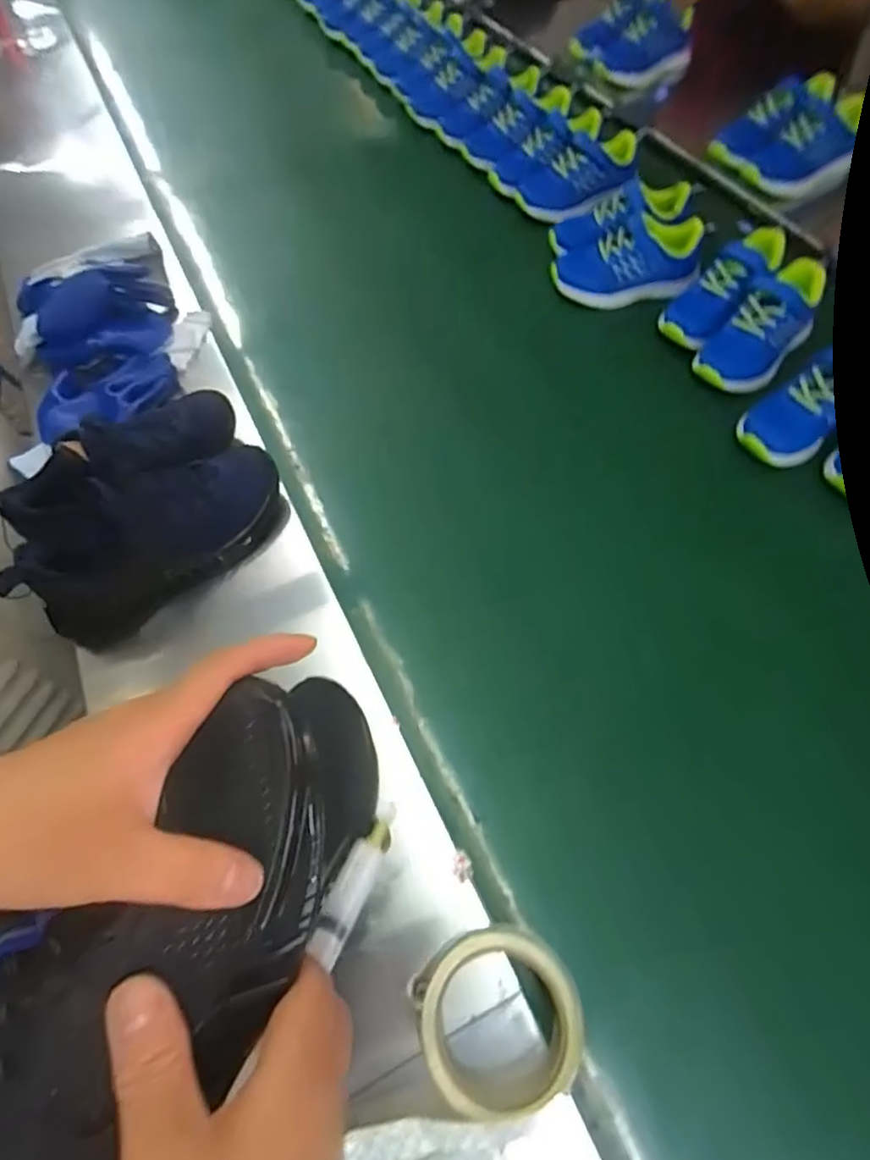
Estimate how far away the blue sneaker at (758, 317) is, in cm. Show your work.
Opposite edges: (822, 263), (710, 386)
Actual span parallel to the image plane ≈ 19.6 cm
Span in pixels = √((822 − 710)² + (386 − 263)²) = 166 px
Focal length ≈ 580 px
Depth = focal length × actual span / span in pixels = 580 × 19.6 / 166 = 68.5 cm
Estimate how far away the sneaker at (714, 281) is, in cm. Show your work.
Opposite edges: (667, 340), (780, 228)
Actual span parallel to the image plane ≈ 19.5 cm
Span in pixels = √((780 − 667)² + (340 − 228)²) = 159 px
Depth = focal length × actual span / span in pixels = 580 × 19.5 / 159 = 71.1 cm
